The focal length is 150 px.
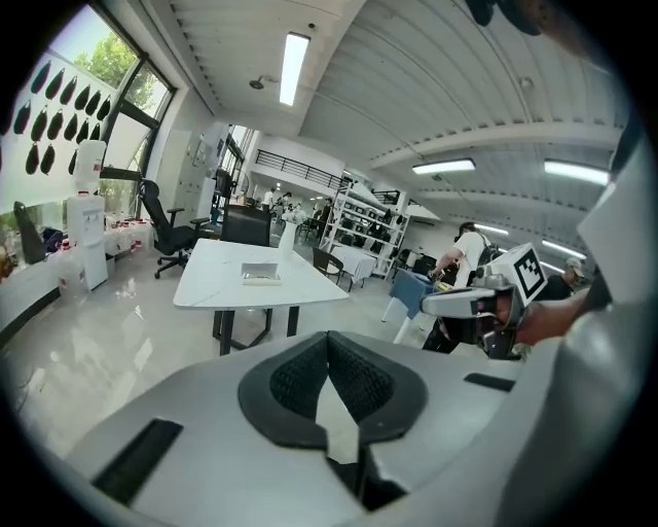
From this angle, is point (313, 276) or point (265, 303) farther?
point (313, 276)

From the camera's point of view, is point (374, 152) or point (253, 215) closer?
point (253, 215)

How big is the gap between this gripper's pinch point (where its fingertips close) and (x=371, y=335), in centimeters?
192.3

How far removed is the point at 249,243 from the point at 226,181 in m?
3.859

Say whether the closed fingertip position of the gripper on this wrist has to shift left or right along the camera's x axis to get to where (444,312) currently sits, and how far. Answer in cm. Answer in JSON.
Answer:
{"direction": "right", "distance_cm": 15.2}

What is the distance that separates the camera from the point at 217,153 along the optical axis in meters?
3.135

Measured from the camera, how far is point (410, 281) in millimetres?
1634

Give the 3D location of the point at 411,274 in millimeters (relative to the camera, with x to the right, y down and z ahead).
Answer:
(1060, 192, 1791)

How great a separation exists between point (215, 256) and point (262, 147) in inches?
243.91

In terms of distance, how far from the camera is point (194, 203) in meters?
2.248

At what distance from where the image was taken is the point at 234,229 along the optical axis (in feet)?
4.360

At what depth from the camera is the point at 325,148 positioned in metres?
3.243

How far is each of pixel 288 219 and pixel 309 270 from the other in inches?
13.61

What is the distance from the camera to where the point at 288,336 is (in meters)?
0.836

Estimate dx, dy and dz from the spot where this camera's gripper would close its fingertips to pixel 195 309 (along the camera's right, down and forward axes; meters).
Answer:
(-0.391, 0.094, 0.252)

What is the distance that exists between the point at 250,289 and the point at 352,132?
342.0 cm

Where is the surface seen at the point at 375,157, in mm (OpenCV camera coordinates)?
(1202, -2484, 3328)

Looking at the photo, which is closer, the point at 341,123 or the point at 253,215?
the point at 253,215

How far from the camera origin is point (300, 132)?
9.498ft

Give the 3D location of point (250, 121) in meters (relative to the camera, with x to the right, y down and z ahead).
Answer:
(-1.652, -2.964, 2.489)

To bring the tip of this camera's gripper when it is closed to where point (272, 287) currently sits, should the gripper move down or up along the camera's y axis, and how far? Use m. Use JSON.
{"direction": "down", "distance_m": 0.066}

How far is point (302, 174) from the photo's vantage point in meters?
5.140

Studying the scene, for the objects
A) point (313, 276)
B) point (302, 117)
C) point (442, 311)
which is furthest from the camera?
point (302, 117)

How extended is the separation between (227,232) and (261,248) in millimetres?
527

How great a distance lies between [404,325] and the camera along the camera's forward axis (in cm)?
155.1

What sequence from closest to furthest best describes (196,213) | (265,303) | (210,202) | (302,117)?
(265,303) → (302,117) → (196,213) → (210,202)

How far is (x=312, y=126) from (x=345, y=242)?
8.971 feet
